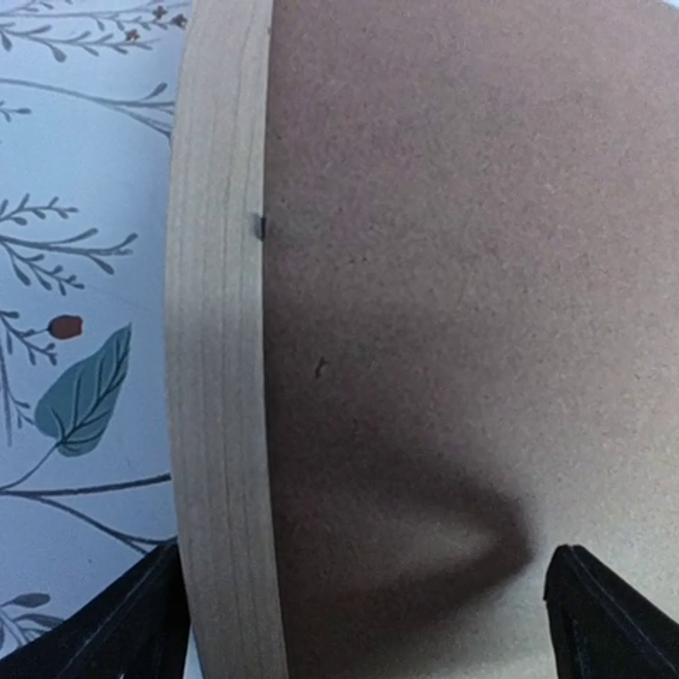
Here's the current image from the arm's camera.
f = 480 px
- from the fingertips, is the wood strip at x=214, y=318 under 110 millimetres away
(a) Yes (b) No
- a
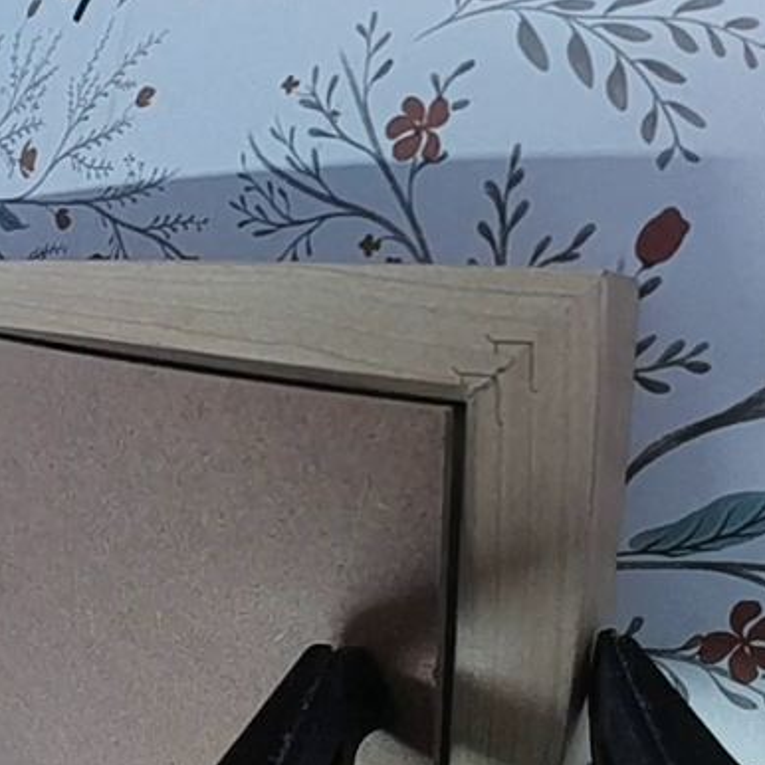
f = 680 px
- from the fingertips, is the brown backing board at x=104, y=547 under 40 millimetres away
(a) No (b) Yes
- a
